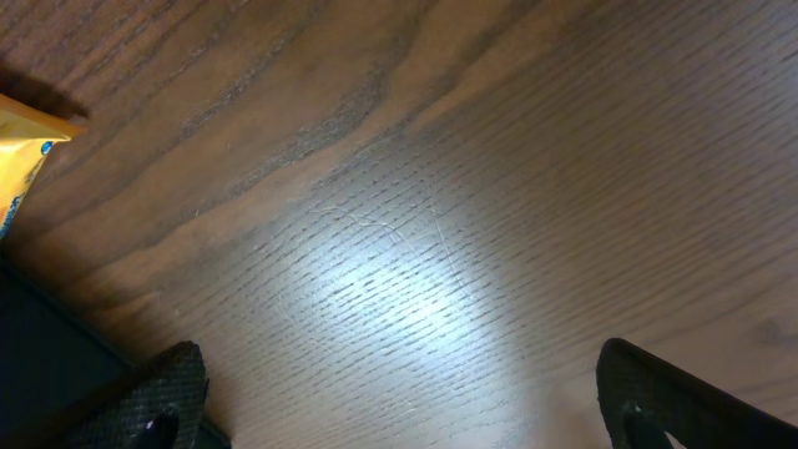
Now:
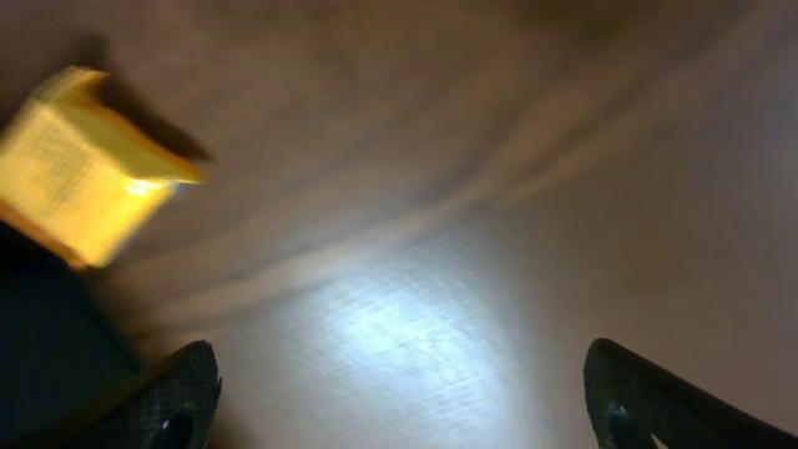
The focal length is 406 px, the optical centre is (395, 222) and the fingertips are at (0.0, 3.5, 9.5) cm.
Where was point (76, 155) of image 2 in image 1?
out of view
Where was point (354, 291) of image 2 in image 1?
[273, 240]
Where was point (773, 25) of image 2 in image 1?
out of view
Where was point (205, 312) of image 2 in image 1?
[125, 284]
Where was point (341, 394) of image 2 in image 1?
[282, 350]
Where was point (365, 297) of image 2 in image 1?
[286, 245]
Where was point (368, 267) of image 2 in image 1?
[281, 214]
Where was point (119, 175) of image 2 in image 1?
out of view
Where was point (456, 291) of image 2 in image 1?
[380, 228]
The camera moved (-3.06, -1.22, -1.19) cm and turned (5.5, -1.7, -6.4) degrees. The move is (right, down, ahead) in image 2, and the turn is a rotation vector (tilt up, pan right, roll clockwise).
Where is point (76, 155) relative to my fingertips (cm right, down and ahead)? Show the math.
Same point in image 1: out of view, so can't triangulate
Depth ~ 14.8 cm
Right of the camera ~ -11.8 cm
Down from the camera ~ -2.5 cm
From the fingertips = (right, down, depth) - fingertips = (-11.8, -2.5, 14.8) - (0.0, 3.5, 9.5) = (-11.8, -6.0, 5.3) cm
Would closing now pinch that exact spot? no
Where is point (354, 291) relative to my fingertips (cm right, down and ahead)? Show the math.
Same point in image 1: (273, 240)
Lens distortion: small
Without the rotation = (273, 240) rotated by (-5.5, 1.7, 6.4) degrees = (282, 266)
Shift in x = 282 - 354 = -72 px
Pixels from centre = 282 - 395 = -113 px
Depth = (focal length * move right - pixels from centre * move ahead) / shift = (406 * (-3.06) - (-113) * (-1.19)) / (-72) = (-1242.36 - 134.47) / (-72) = -1376.83 / (-72) = 19.1 cm
Right of the camera = (x - centre x) * depth / focal length = (354 - 395) * 19.1 / 406 = -1.9 cm
Down from the camera = (y - centre y) * depth / focal length = (291 - 222) * 19.1 / 406 = 3.2 cm
From the fingertips = (right, down, depth) - fingertips = (-1.9, 3.2, 19.1) - (0.0, 3.5, 9.5) = (-1.9, -0.3, 9.6) cm
Would closing now pinch that exact spot? no
